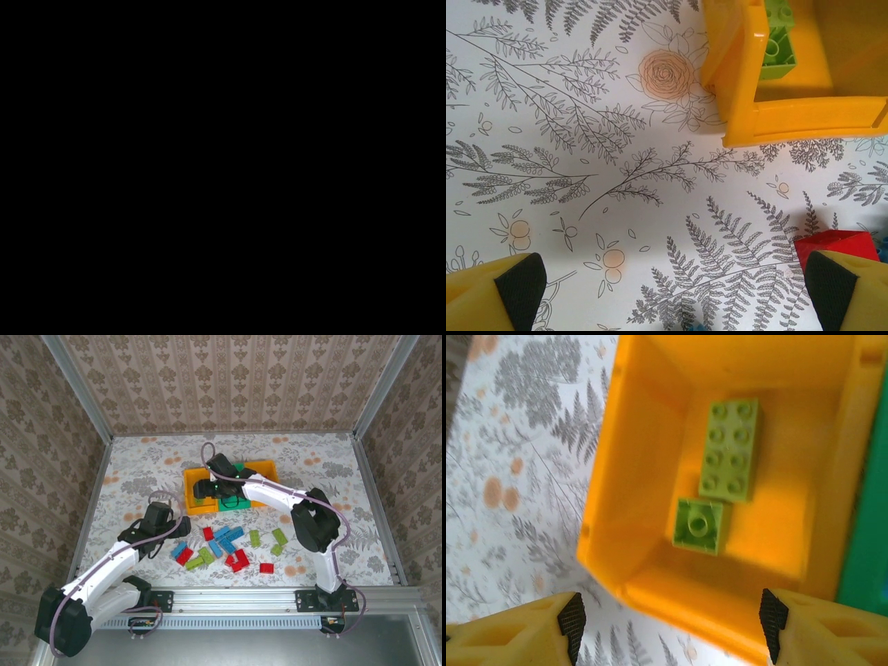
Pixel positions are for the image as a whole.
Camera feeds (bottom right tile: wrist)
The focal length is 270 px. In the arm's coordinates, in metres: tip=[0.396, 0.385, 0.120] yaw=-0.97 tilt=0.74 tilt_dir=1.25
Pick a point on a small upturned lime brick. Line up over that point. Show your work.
Small upturned lime brick: pixel (699, 526)
Going straight down, the gripper lands at: (742, 569)
Gap right in the picture ≈ -0.021 m
Gap up in the picture ≈ 0.029 m
Picture right, in the arm's axes = (cos(yaw), sin(yaw)) = (cos(-0.97), sin(-0.97)) = (0.565, -0.825)
Picture up, in the arm's axes = (-sin(yaw), cos(yaw)) = (0.825, 0.565)
Move = gap right × picture right + gap up × picture up = -0.021 × (0.565, -0.825) + 0.029 × (0.825, 0.565) = (0.012, 0.034) m
Goal = tip + move = (0.396, 0.385) + (0.012, 0.034) = (0.408, 0.419) m
Distance to move = √(0.012² + 0.034²) = 0.036 m
Lined up before moving (within 0.02 m)? 0.036 ≥ 0.02, so no
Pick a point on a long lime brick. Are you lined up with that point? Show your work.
Long lime brick: pixel (729, 449)
Going straight down, the gripper lands at: (742, 569)
Gap right in the picture ≈ 0.001 m
Gap up in the picture ≈ 0.076 m
Picture right, in the arm's axes = (cos(yaw), sin(yaw)) = (cos(-0.97), sin(-0.97)) = (0.565, -0.825)
Picture up, in the arm's axes = (-sin(yaw), cos(yaw)) = (0.825, 0.565)
Move = gap right × picture right + gap up × picture up = 0.001 × (0.565, -0.825) + 0.076 × (0.825, 0.565) = (0.063, 0.042) m
Goal = tip + move = (0.396, 0.385) + (0.063, 0.042) = (0.459, 0.427) m
Distance to move = √(0.063² + 0.042²) = 0.076 m
Lined up (within 0.02 m)? 0.076 ≥ 0.02, so no
